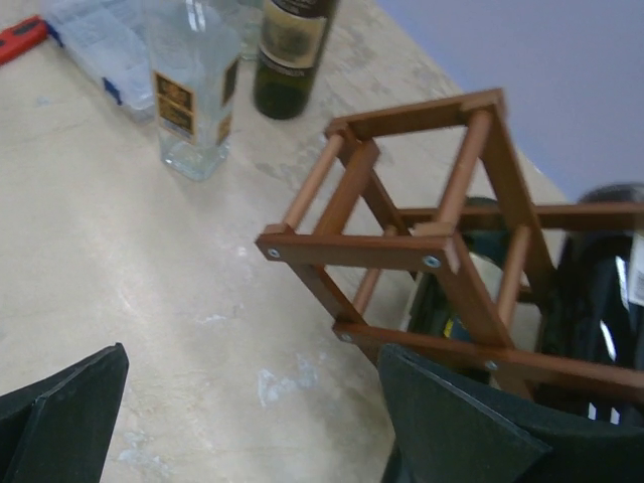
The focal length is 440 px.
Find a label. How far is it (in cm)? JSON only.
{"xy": [303, 32], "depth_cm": 43.2}
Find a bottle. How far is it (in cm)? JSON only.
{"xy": [282, 77], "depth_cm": 48.9}
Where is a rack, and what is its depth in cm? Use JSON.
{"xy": [419, 246], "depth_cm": 21.6}
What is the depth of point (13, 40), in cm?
53.2
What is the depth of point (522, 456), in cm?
6.8
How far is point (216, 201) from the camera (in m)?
0.482
